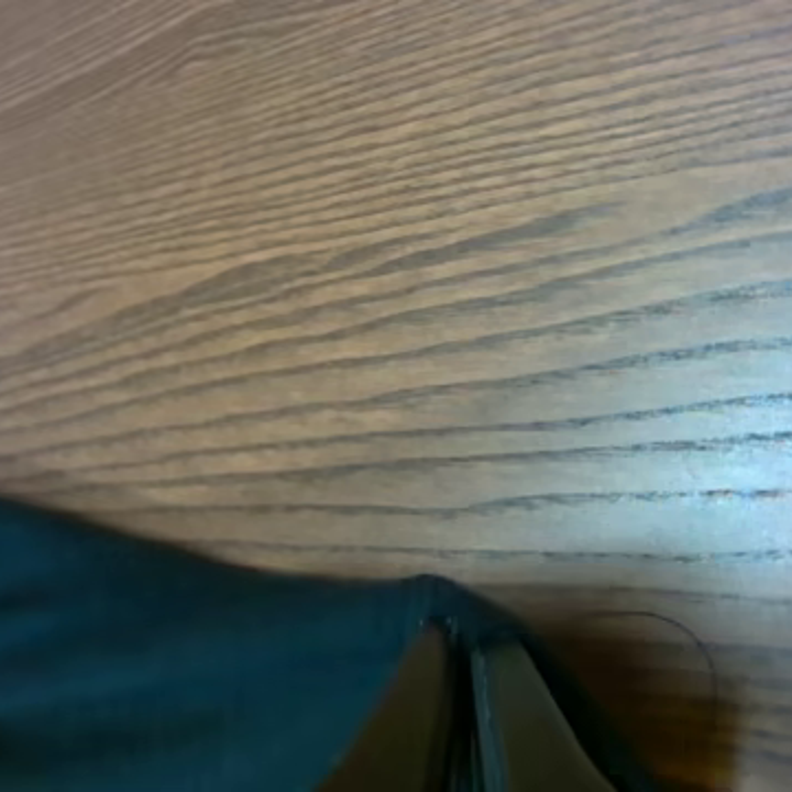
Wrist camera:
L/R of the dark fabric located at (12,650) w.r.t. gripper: left
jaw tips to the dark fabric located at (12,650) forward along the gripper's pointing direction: 10.6cm
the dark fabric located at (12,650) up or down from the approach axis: down
